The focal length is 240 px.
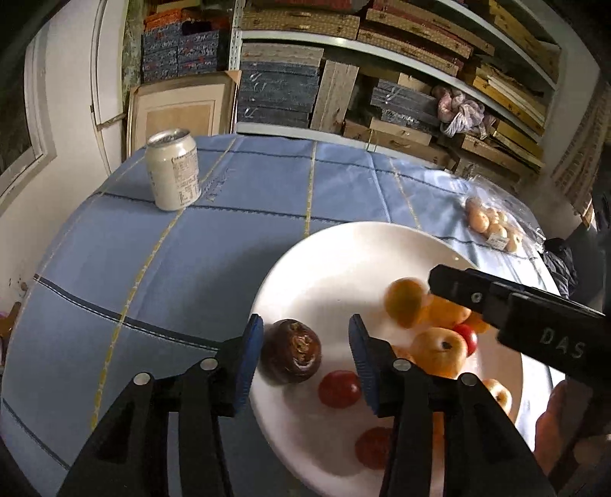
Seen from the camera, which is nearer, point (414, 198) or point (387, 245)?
point (387, 245)

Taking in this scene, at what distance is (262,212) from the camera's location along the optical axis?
0.898 feet

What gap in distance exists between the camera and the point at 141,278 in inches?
7.30

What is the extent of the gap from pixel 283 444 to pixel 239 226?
0.707ft

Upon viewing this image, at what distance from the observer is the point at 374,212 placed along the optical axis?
311mm

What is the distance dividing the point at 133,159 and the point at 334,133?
102.1 cm

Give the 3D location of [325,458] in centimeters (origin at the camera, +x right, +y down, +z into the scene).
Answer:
(1.2, 12.1, 10.6)

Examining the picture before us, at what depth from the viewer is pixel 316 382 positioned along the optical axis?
14.8 centimetres

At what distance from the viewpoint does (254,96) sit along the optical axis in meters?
0.945

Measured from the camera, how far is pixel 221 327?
0.570 feet

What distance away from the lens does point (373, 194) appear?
0.341 metres

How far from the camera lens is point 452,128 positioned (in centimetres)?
85.9

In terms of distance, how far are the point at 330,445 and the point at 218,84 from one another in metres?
1.240

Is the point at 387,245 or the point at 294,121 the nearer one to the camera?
the point at 387,245

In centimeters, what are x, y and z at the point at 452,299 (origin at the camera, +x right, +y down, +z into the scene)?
(8.4, 2.2, 11.5)

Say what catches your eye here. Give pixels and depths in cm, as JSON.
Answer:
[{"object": "dark fruit", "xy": [292, 352], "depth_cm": 13.3}]

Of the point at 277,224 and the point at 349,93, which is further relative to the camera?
the point at 349,93

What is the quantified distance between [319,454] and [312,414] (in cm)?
2.9
